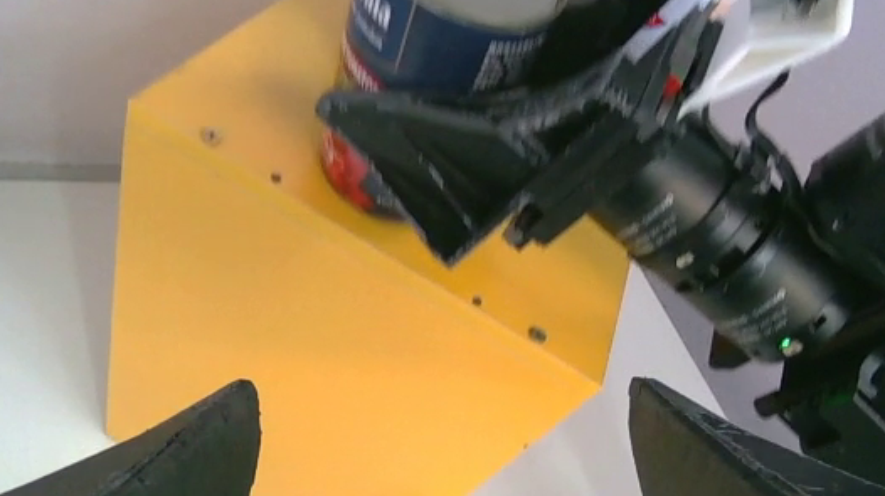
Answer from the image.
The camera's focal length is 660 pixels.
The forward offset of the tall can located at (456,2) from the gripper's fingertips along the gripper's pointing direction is 5.3 inches.
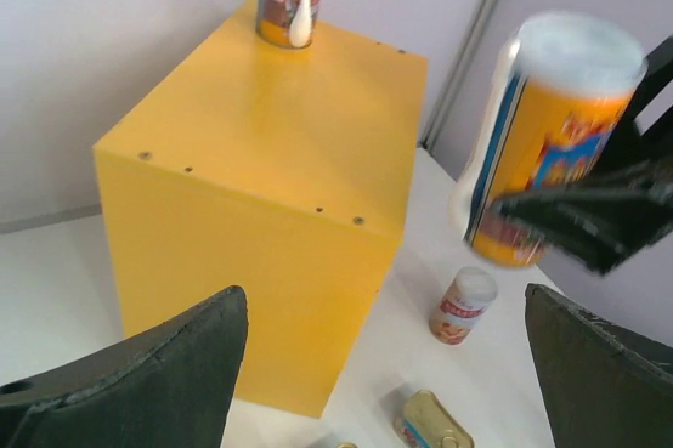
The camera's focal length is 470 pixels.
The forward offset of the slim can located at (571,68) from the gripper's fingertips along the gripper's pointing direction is 4.5 inches.
